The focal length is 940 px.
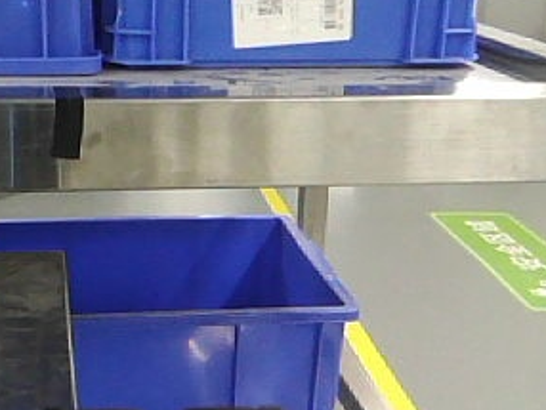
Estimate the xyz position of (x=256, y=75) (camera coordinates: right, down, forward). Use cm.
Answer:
(-1.3, -10.3, 75.3)

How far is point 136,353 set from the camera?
1.068 meters

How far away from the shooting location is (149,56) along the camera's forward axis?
79.4 cm

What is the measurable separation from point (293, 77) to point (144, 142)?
0.200 m

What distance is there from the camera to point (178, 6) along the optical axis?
790mm

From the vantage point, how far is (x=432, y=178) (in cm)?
63.5

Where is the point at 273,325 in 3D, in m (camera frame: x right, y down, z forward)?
(0.001, 0.140, 1.102)

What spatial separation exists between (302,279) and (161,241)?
21.4cm

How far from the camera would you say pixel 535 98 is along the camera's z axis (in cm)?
63.5

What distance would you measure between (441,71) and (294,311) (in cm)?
38.2

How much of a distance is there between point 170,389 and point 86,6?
1.647 feet

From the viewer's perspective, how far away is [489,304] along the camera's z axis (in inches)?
96.71

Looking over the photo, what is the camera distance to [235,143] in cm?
59.2

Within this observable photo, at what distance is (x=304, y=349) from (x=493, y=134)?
542 mm

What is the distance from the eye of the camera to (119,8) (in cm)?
77.5

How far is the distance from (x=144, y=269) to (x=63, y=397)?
0.913 meters

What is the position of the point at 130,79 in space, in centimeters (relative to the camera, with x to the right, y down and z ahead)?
(-11.1, -9.9, 73.2)

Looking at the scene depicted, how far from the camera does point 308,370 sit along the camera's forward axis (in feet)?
3.712
